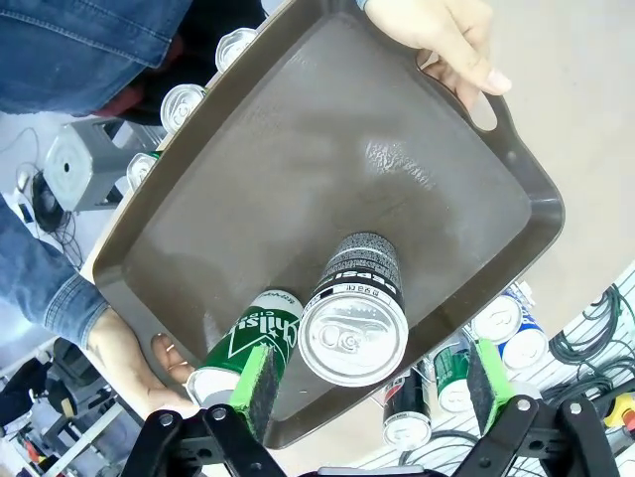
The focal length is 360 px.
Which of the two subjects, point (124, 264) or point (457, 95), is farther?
point (124, 264)

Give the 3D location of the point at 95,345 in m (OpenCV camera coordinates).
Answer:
(-0.222, 0.103, 0.305)

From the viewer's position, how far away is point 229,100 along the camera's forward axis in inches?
11.55

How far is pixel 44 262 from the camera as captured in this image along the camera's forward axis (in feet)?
1.000

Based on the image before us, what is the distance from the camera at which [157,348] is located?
34.9 cm

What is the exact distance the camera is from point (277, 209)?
32.1 centimetres

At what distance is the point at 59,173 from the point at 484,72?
1349mm

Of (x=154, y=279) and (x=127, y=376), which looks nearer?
(x=127, y=376)

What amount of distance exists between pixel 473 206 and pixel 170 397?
33.2cm

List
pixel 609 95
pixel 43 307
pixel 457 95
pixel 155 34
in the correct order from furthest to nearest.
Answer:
pixel 155 34 > pixel 609 95 > pixel 43 307 > pixel 457 95

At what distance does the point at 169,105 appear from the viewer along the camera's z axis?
0.316m

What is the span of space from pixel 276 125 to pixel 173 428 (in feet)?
0.865

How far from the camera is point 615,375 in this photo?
0.550 meters

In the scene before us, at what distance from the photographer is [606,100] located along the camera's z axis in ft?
1.102

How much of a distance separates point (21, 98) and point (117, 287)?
28.5 cm

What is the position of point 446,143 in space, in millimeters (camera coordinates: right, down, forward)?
(107, -81, 275)

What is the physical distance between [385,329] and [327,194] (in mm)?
167

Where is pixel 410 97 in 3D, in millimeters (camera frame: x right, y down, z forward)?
(77, -118, 272)

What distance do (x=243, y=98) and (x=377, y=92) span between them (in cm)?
11.8

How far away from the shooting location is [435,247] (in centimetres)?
29.8

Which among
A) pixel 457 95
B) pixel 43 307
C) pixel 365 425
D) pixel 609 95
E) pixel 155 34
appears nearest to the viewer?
pixel 457 95

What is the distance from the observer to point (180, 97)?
0.312 metres

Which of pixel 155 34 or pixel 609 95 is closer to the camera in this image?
pixel 609 95
